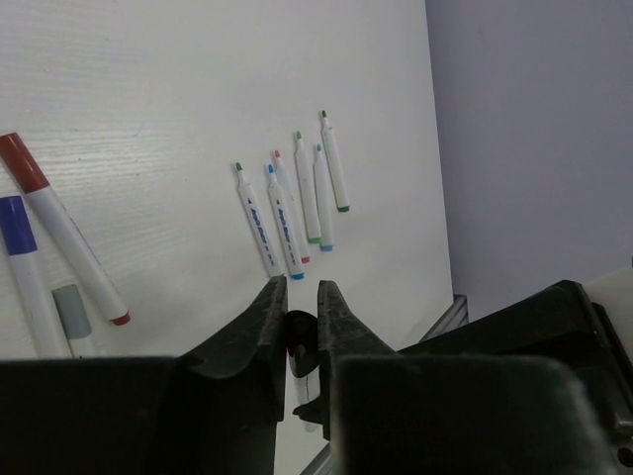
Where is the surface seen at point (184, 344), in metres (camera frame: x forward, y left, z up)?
(0.282, 0.099, -0.074)

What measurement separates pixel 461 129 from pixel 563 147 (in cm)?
16.6

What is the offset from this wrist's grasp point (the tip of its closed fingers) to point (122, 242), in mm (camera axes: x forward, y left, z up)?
(96, 120, 16)

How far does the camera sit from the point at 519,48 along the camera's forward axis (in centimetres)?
61.5

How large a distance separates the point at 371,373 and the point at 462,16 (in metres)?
0.765

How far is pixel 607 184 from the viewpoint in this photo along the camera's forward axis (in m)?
0.595

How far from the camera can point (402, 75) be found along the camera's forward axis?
56.5 cm

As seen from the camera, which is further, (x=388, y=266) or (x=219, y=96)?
(x=388, y=266)

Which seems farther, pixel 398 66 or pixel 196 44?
pixel 398 66

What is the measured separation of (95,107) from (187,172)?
0.233 ft

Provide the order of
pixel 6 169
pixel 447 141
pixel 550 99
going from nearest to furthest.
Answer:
pixel 6 169 → pixel 550 99 → pixel 447 141

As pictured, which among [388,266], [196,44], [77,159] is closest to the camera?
[77,159]

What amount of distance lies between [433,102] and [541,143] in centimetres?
18.9

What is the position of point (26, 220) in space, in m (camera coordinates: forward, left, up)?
(0.201, 0.154, 0.012)

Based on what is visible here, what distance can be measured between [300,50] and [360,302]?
287 millimetres

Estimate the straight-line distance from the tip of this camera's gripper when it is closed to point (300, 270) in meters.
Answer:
0.223

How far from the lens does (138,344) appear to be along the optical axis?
0.835ft

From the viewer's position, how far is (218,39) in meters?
0.304

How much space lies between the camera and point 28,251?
20.0 cm

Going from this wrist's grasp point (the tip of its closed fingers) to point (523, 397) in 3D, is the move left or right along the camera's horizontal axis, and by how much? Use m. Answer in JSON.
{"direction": "right", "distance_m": 0.022}

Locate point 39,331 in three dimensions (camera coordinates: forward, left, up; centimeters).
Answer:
(20.7, 15.2, -4.8)

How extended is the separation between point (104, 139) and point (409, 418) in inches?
10.24

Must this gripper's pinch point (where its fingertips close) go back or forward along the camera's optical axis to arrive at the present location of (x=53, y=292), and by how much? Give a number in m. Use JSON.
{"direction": "forward", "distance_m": 0.064}

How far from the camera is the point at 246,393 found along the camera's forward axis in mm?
76

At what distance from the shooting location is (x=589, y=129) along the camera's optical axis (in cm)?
59.0

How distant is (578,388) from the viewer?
32mm
